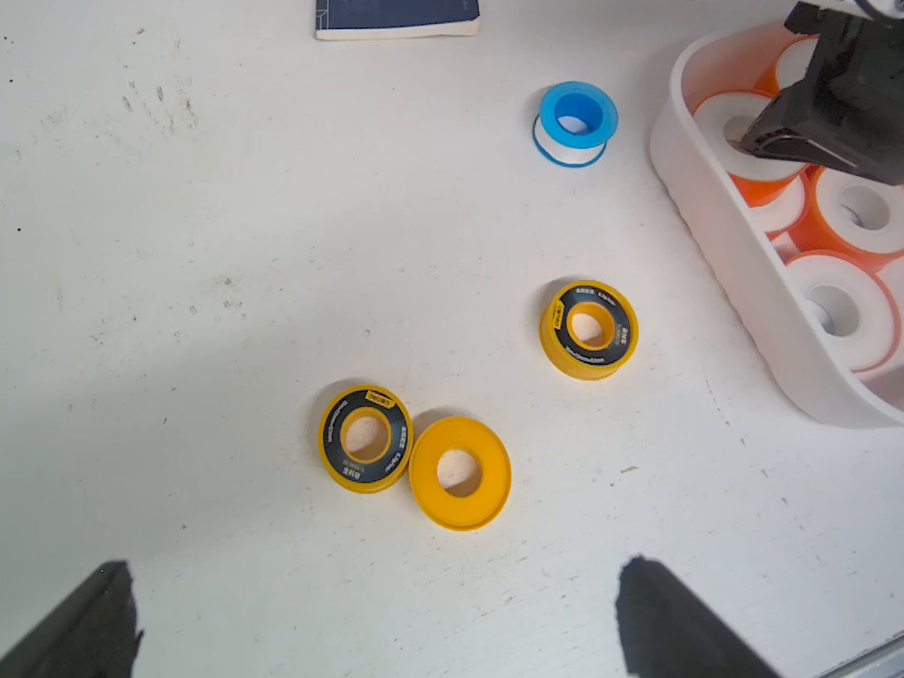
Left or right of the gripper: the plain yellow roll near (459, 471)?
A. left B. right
B
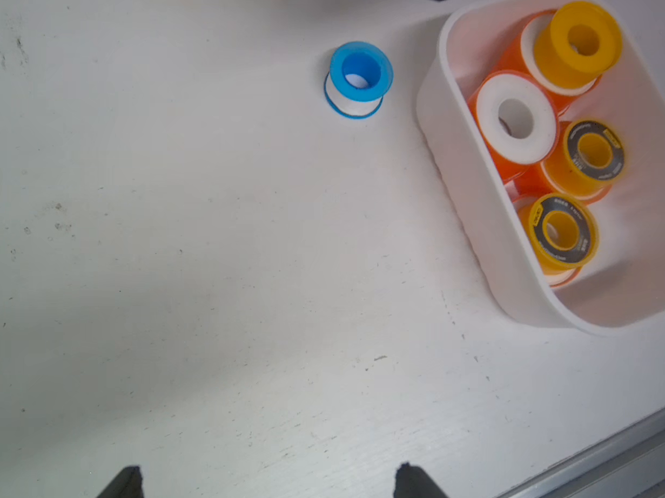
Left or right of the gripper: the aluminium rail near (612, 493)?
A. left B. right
B
